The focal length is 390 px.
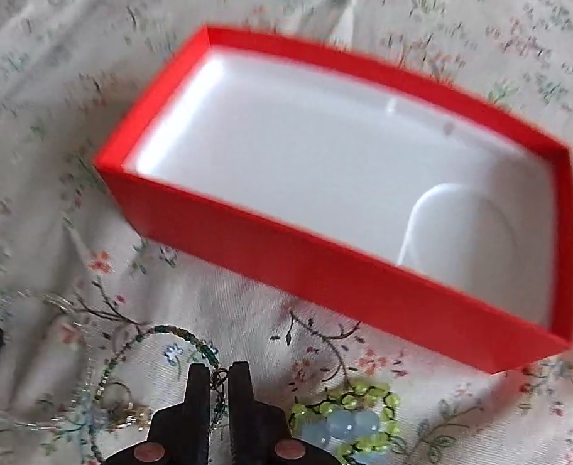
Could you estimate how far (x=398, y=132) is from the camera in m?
0.165

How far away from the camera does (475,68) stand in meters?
0.236

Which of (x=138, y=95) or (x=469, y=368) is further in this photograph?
(x=138, y=95)

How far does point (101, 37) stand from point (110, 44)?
19 millimetres

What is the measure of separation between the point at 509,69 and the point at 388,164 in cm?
17.6

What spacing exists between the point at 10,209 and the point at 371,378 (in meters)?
0.218

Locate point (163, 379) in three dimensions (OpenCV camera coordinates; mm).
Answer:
(-53, 64, 153)

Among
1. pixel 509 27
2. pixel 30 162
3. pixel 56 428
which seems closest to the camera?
pixel 56 428

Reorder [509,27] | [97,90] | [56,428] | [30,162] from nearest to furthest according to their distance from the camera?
[56,428] → [30,162] → [97,90] → [509,27]

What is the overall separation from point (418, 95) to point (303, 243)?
0.095 meters

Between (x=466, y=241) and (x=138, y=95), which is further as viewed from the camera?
(x=138, y=95)

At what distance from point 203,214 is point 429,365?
0.379ft

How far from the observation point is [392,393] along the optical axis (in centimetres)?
15.0

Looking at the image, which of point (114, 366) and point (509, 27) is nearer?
point (114, 366)

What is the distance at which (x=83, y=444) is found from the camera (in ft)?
0.445

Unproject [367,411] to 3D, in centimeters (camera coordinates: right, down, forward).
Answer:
(3.6, 7.2, 14.4)

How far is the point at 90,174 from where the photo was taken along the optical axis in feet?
0.633

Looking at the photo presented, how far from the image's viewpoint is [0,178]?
7.95 inches

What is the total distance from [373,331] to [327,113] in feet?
0.320

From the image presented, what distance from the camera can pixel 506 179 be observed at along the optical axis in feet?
0.502

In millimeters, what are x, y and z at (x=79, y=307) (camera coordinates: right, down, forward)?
(-97, 34, 161)

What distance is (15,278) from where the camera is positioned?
168mm

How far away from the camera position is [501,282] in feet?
0.445
